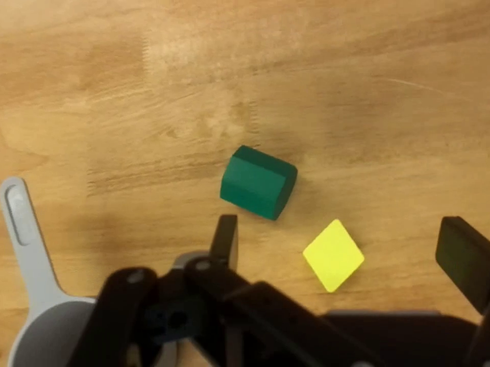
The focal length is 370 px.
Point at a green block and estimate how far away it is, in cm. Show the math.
Position in the image: (259, 182)
Opposite edges: (246, 210), (269, 155)
Size in the image = √((269 − 246)² + (210 − 155)²) = 60 px
Actual size ≈ 3.7 cm
Depth = focal length × actual size ÷ size in the image = 370 × 3.7 ÷ 60 = 22.8 cm
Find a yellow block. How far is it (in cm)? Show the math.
Position in the image: (333, 256)
Opposite edges: (318, 235), (348, 277)
Size in the image = √((348 − 318)² + (277 − 235)²) = 52 px
Actual size ≈ 2.9 cm
Depth = focal length × actual size ÷ size in the image = 370 × 2.9 ÷ 52 = 20.6 cm
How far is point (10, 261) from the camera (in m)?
0.29
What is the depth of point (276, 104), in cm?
26.7
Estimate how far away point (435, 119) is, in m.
0.25
